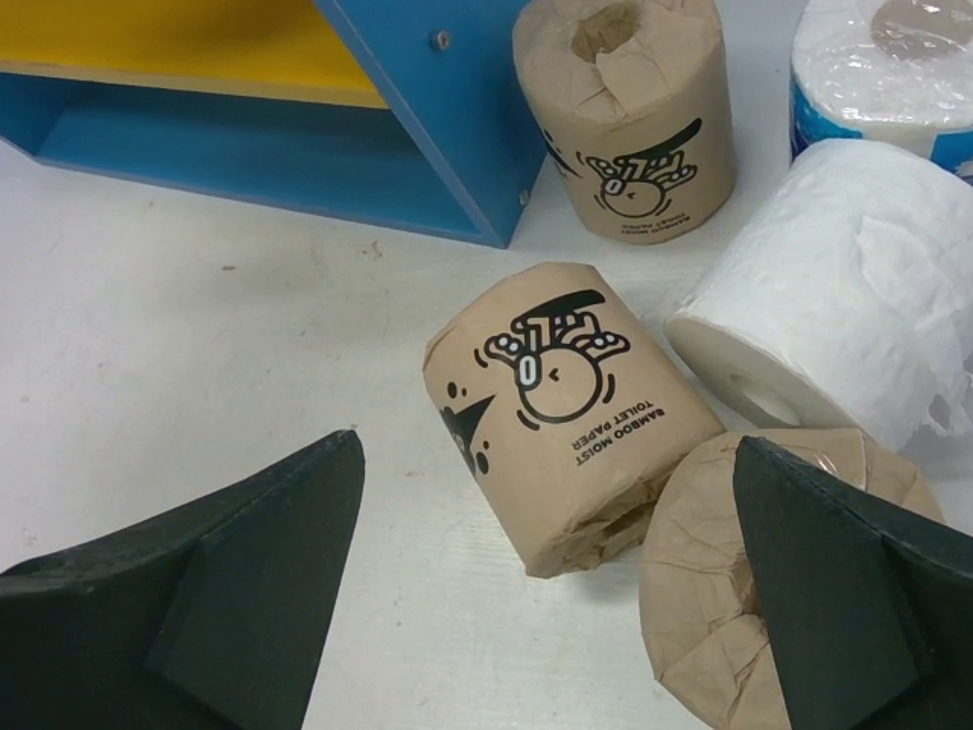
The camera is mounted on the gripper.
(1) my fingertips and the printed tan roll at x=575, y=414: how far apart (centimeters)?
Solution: About 11.6 centimeters
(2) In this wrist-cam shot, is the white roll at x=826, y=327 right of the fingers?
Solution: Yes
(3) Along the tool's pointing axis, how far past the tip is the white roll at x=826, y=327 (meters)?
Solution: About 0.082 meters
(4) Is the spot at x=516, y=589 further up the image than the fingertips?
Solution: No
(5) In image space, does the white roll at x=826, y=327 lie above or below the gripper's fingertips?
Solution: Above
